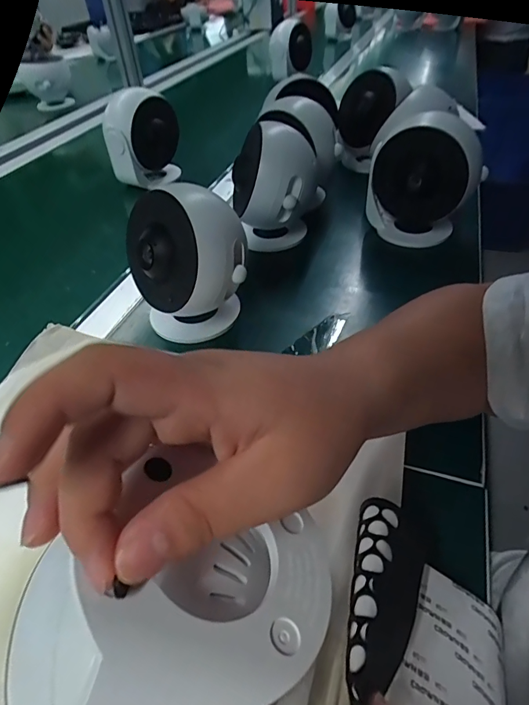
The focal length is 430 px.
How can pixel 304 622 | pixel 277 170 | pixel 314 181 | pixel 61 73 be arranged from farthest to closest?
pixel 61 73, pixel 314 181, pixel 277 170, pixel 304 622

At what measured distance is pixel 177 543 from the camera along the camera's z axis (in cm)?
12.4

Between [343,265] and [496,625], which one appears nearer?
[496,625]

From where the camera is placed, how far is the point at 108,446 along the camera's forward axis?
127 millimetres

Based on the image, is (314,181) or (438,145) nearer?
(438,145)

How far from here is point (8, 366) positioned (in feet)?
1.33

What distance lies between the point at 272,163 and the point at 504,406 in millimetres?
341

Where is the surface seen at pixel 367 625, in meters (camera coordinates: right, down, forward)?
(0.040, 0.105, 0.165)

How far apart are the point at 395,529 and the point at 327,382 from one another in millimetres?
109

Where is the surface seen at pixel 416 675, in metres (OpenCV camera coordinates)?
(0.068, 0.143, 0.190)

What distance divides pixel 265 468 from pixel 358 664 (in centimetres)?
8.6

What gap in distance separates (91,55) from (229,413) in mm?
1945

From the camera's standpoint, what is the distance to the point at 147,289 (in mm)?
402

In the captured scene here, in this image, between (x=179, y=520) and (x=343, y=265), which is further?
(x=343, y=265)

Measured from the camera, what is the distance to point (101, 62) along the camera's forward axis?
1.59 metres

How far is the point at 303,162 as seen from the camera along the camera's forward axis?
0.47 metres

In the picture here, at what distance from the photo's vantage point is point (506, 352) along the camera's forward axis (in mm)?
245

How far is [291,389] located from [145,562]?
0.217 feet

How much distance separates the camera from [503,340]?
250 millimetres

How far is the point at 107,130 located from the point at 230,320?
0.42 metres

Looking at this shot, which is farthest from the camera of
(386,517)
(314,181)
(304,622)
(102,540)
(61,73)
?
(61,73)

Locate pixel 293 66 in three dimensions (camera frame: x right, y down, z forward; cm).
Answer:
(7.9, -77.4, 115.9)

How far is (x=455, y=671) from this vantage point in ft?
0.67
